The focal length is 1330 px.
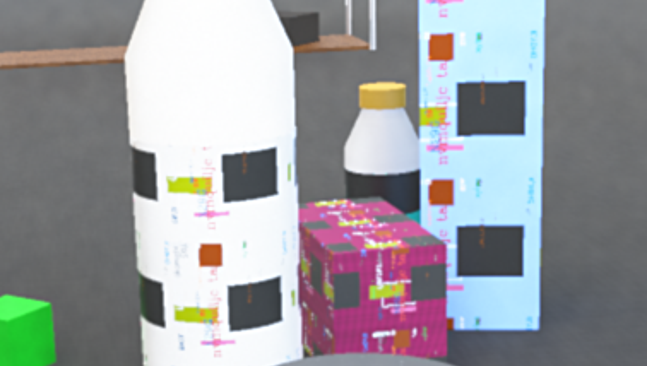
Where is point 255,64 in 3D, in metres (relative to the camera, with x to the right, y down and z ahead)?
(-0.029, -0.051, 0.578)

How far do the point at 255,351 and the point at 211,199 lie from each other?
75 millimetres

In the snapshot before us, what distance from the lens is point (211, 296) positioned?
0.592 m

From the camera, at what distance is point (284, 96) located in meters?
0.596

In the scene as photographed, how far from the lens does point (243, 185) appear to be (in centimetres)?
58.5

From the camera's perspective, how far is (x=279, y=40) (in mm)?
593

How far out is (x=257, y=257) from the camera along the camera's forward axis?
23.40 inches

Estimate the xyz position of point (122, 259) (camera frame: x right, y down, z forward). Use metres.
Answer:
(-0.147, 0.056, 0.967)

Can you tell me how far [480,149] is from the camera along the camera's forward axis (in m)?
0.767

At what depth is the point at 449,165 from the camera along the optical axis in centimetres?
77.1

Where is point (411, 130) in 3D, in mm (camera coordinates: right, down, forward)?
(57, -34, 871)

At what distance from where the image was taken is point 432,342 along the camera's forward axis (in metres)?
0.710

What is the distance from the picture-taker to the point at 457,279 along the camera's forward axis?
0.785m
